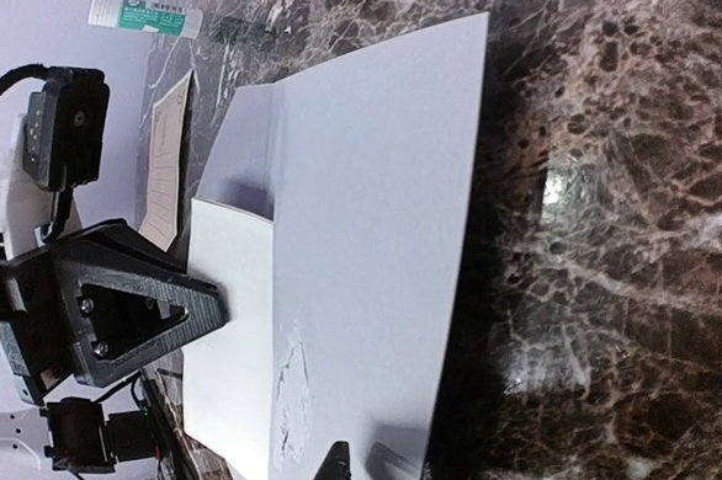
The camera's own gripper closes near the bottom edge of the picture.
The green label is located 13 inches from the end effector's fingertips.
